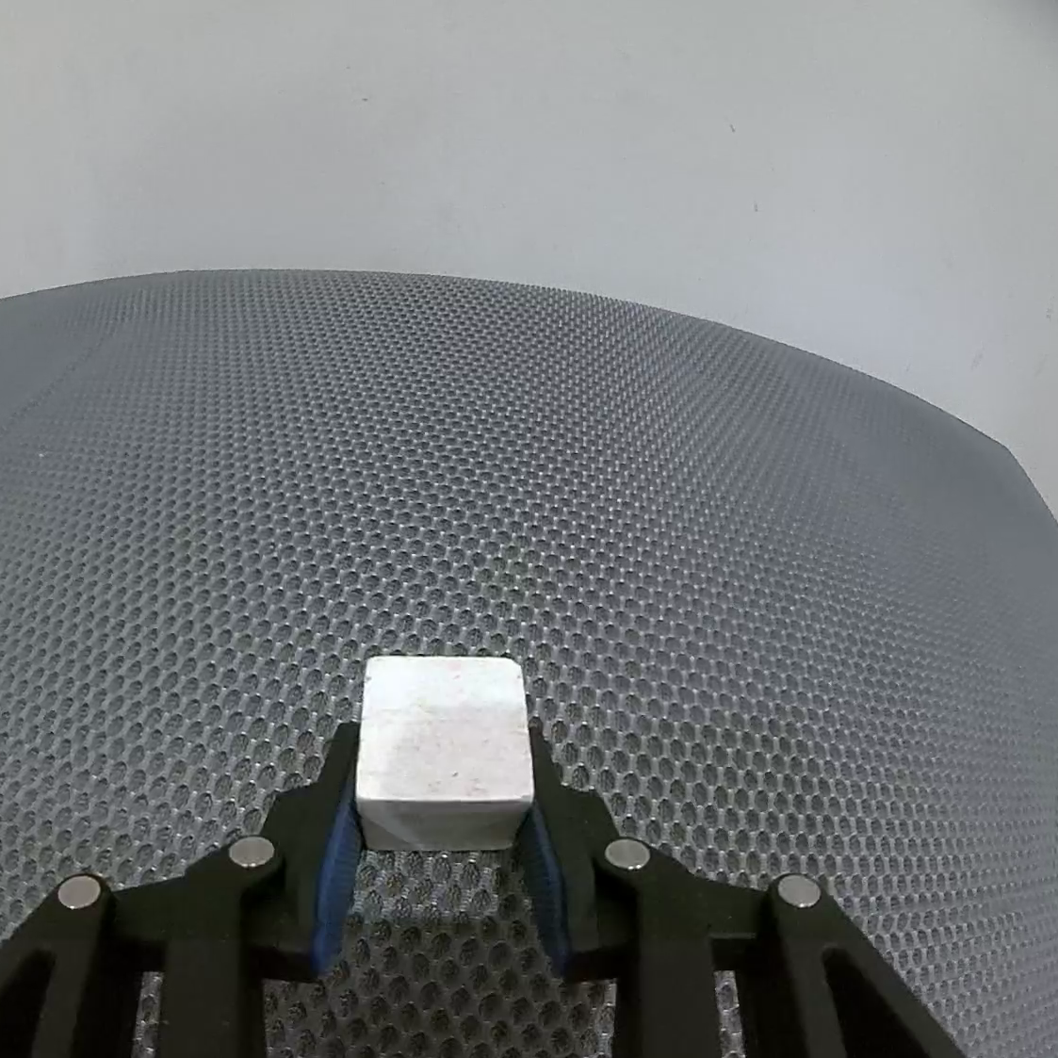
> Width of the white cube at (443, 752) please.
3.4 cm
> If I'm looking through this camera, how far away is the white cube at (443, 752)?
11.0 cm
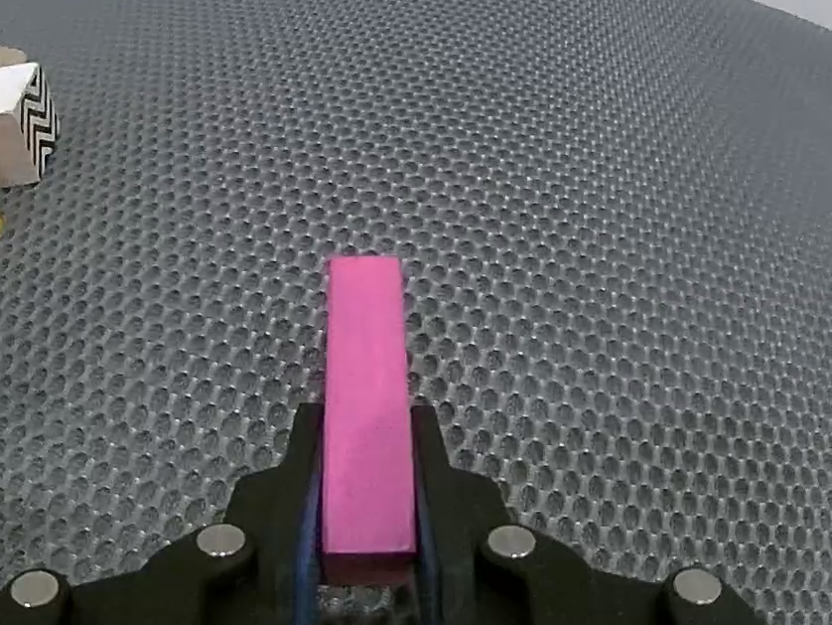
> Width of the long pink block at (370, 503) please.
1.6 cm
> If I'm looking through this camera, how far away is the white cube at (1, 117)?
19.1 cm
